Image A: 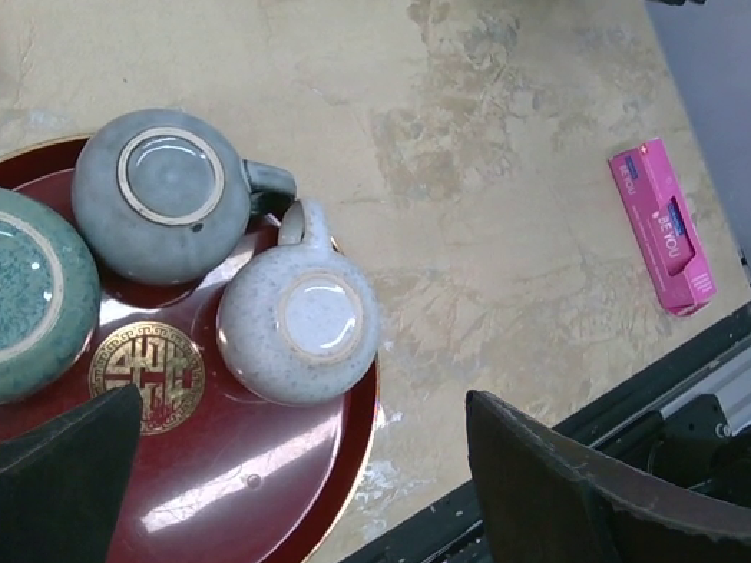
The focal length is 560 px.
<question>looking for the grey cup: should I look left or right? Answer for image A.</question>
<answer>left</answer>
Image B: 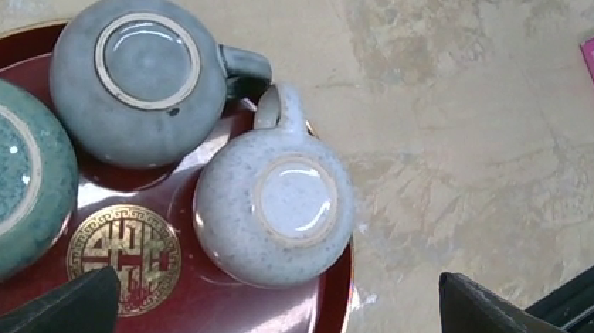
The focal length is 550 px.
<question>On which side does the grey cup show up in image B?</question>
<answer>left</answer>
